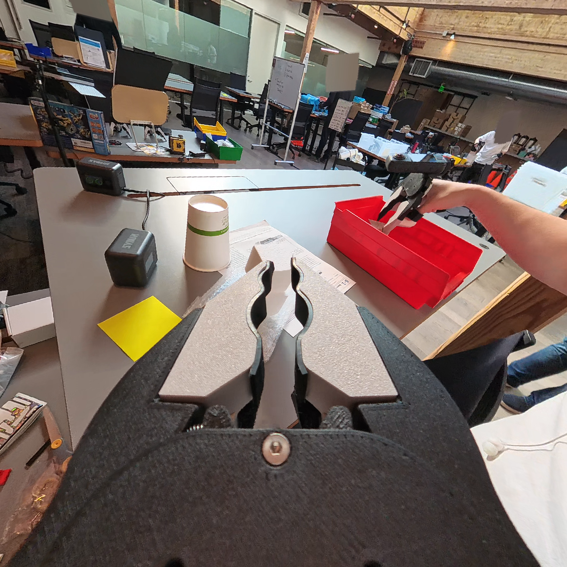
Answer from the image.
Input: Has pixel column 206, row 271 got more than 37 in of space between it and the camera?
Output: No.
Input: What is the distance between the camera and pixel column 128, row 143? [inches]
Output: 67.4 in.
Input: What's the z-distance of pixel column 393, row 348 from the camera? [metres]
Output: 0.077 m.
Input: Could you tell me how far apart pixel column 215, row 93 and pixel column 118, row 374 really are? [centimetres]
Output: 445.3 cm.
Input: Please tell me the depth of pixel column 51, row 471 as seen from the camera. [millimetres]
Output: 452 mm.
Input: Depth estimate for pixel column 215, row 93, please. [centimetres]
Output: 352.5 cm.
